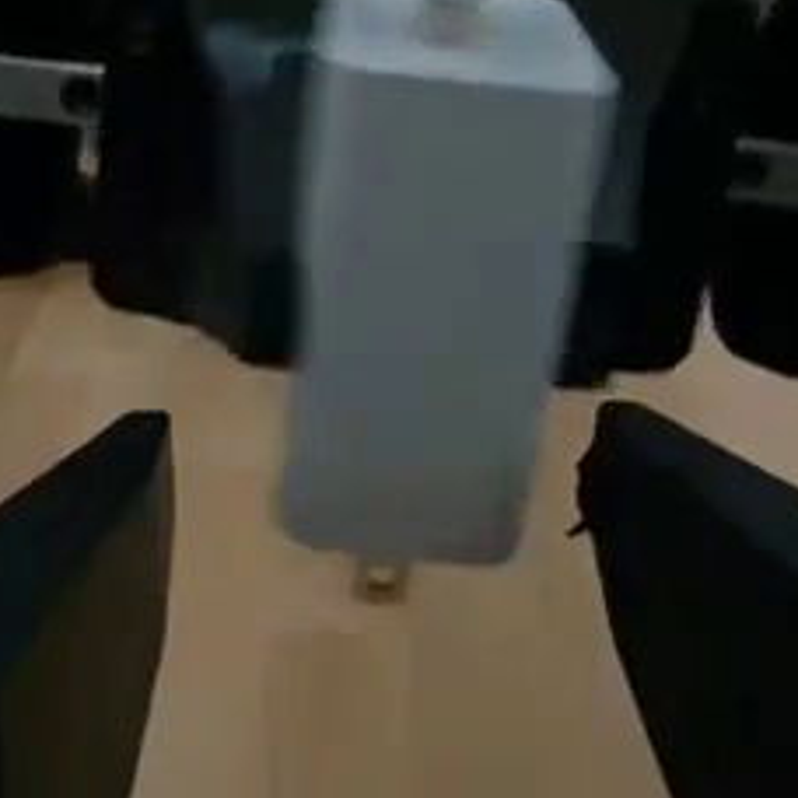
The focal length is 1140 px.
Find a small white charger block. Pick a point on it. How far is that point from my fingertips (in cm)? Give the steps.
Where the fingertips would meet: at (377, 450), depth: about 10.9 cm
Small white charger block: at (460, 131), depth: about 10.1 cm
Ahead = object depth - fingertip depth = 10.1 - 10.9 = -0.8 cm
Right of the fingertips: about 0.7 cm
Down from the fingertips: about -3.0 cm
Total distance = sqrt(ahead^2 + right^2 + down^2) = sqrt((-0.8)^2 + 0.7^2 + (-3.0)^2) = 3.2 cm
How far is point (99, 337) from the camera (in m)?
0.527
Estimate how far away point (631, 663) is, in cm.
9.2
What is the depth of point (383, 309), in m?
0.100
